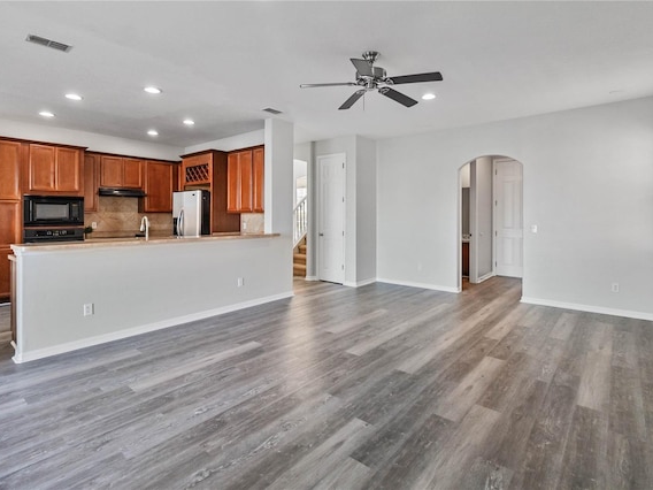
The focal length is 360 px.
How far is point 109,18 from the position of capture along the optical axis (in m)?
2.73

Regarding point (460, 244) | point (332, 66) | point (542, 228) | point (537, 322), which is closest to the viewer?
point (332, 66)

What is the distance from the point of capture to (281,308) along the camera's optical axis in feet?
17.1

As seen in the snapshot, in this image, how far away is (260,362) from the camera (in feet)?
10.8

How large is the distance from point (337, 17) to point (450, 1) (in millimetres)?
798

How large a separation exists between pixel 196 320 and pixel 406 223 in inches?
163

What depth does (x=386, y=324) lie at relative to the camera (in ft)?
14.5

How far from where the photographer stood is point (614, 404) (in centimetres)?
253

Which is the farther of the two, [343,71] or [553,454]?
[343,71]

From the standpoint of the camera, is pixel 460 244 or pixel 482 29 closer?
pixel 482 29

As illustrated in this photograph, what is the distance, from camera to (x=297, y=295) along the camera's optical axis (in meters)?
6.14

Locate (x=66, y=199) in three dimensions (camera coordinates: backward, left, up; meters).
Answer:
(-6.08, 4.32, 0.75)

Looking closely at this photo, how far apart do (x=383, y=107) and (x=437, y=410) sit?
3872 millimetres

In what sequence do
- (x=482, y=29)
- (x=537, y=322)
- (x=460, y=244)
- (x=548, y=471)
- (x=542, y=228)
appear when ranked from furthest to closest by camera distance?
(x=460, y=244) > (x=542, y=228) > (x=537, y=322) > (x=482, y=29) > (x=548, y=471)

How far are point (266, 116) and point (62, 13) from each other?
9.58 feet

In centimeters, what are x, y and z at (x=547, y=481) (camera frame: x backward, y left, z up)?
(-179, -111, -119)

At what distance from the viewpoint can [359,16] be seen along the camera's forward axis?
2.66 m

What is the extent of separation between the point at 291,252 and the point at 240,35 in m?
3.50

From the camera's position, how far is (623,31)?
2.85 meters

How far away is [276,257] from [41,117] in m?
4.13

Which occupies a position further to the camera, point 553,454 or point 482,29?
point 482,29

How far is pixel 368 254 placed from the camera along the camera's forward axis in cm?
714

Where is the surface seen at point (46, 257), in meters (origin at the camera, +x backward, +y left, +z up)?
(-3.49, 2.66, -0.12)
